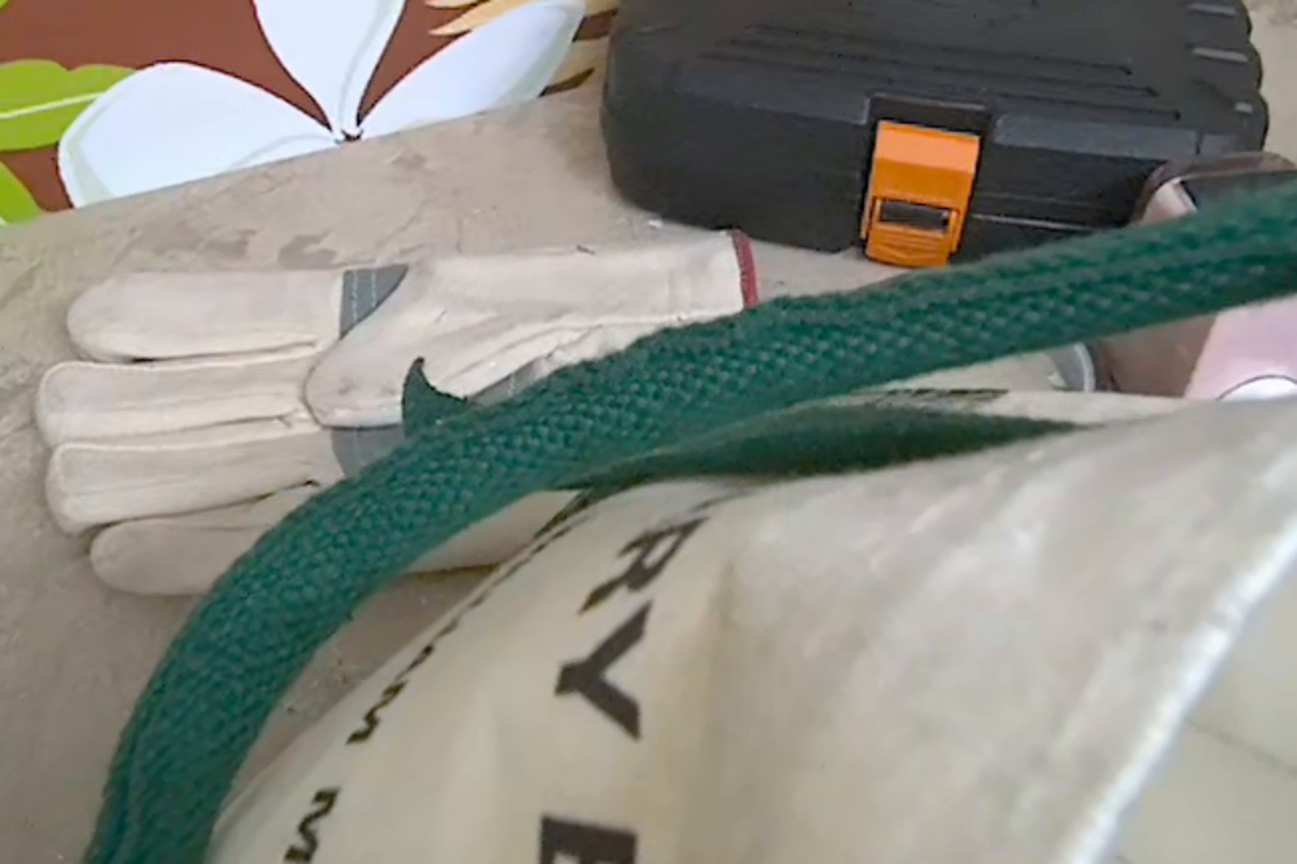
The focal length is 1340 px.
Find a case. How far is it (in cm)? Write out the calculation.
Pixel: (1042, 76)
Endpoints: (605, 62), (1262, 135)
Size in the image = √((1262 - 605)² + (135 - 62)²) = 661 px
True size ≈ 23.6 cm
Depth = focal length × true size / size in the image = 1340 × 23.6 / 661 = 47.8 cm
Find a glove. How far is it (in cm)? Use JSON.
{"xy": [230, 394], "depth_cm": 43.9}
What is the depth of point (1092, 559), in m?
0.082
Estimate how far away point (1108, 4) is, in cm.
51.9
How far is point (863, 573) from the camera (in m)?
0.095
